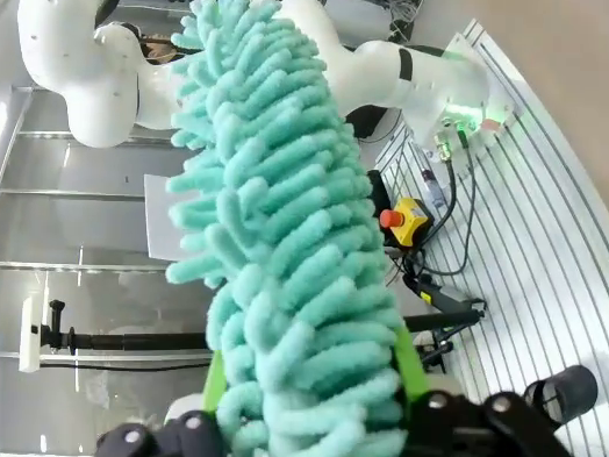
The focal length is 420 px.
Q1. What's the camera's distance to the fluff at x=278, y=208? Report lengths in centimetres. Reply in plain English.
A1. The fluff at x=278, y=208 has a depth from the camera of 13.6 centimetres.

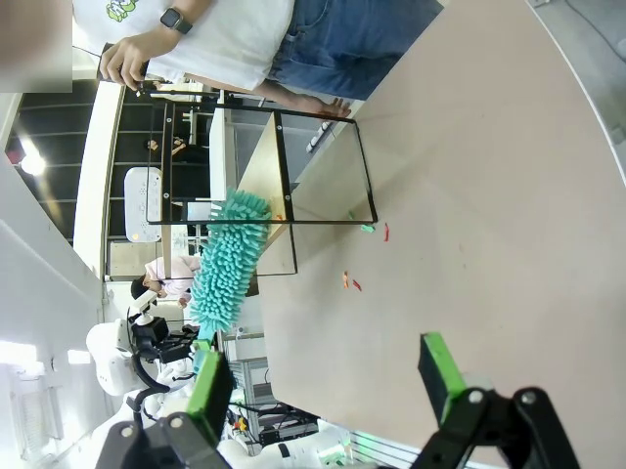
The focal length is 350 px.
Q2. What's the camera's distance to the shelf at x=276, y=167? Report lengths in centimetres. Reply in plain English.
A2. The shelf at x=276, y=167 has a depth from the camera of 54.9 centimetres.

